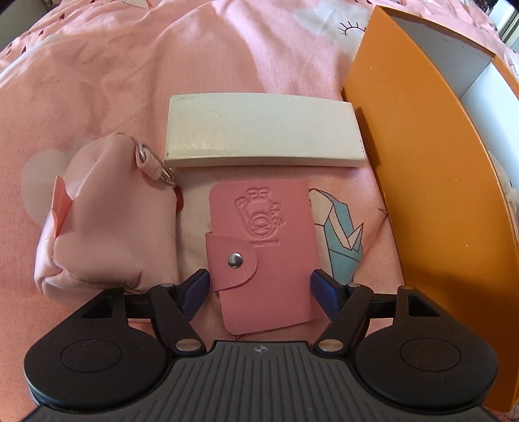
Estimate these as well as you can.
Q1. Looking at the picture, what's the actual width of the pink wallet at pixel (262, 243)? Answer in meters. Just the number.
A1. 0.070

